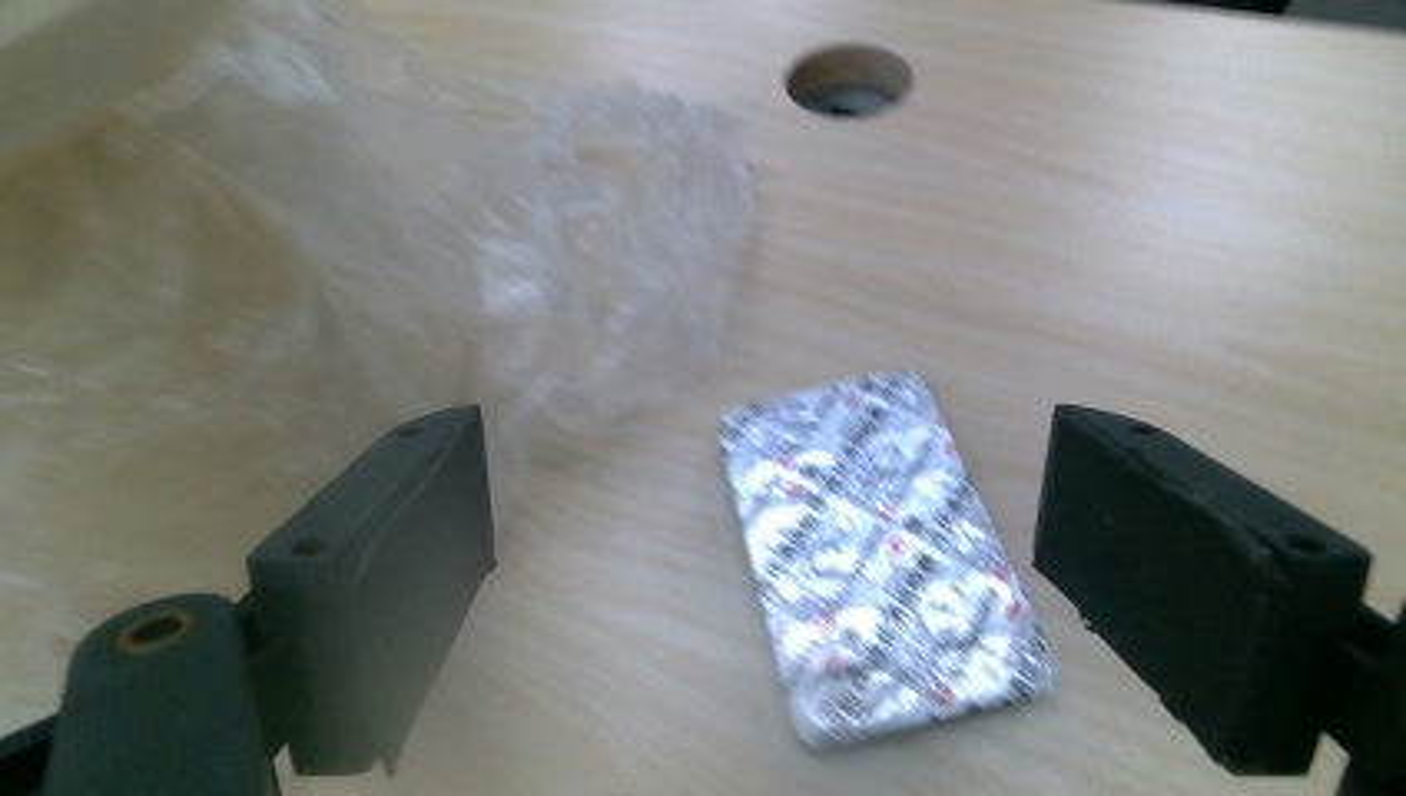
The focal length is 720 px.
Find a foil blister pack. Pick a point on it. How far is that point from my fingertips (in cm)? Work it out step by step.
Where the fingertips would meet: pixel (758, 453), depth ≈ 11.2 cm
Foil blister pack: pixel (877, 558), depth ≈ 16.8 cm
Ahead = object depth − fingertip depth = 16.8 − 11.2 = 5.6 cm
Right of the fingertips ≈ 3.2 cm
Down from the fingertips ≈ 2.9 cm
Total distance = √(ahead² + right² + down²) = √(5.6² + 3.2² + 2.9²) = 7.1 cm
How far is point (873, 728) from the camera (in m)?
0.15
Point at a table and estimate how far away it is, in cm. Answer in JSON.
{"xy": [1162, 263], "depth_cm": 21.8}
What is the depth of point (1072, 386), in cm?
19.8
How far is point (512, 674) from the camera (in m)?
0.17
